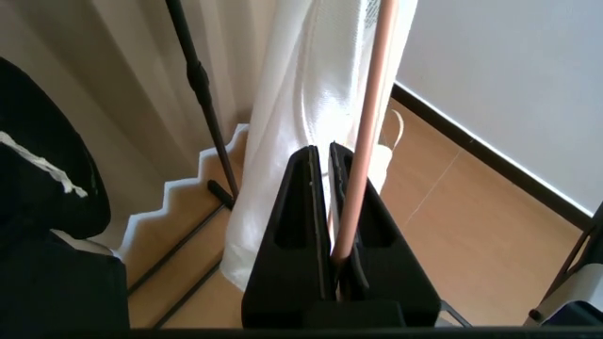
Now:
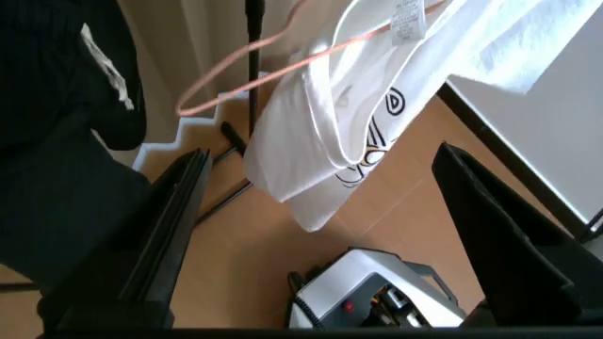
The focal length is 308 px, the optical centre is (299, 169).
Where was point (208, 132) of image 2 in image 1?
[195, 192]
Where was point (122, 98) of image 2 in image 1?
[67, 190]
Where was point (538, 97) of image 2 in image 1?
[517, 104]
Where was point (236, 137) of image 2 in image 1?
[223, 194]
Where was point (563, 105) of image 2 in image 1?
[544, 108]
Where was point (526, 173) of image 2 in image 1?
[526, 180]
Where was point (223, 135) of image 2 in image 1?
[210, 192]
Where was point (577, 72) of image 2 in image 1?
[547, 75]
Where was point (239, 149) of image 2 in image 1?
[228, 205]
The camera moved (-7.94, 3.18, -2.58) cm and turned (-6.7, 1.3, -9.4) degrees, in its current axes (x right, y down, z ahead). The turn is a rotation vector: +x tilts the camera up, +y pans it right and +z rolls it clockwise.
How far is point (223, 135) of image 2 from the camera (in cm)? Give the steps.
Same point in image 1: (210, 192)
Lens distortion: small
With the camera's turn undone = (210, 192) rotated by (6.7, -1.3, 9.4) degrees = (203, 141)
Disparity in x = 203 - 223 = -20 px
Pixels from centre = 203 - 299 = -96 px
Depth = (focal length · move right - pixels from centre · move ahead) / disparity = (308 · (-7.94) - (-96) · (-2.58)) / (-20) = (-2445.52 - 247.68) / (-20) = -2693.2 / (-20) = 134.7 cm
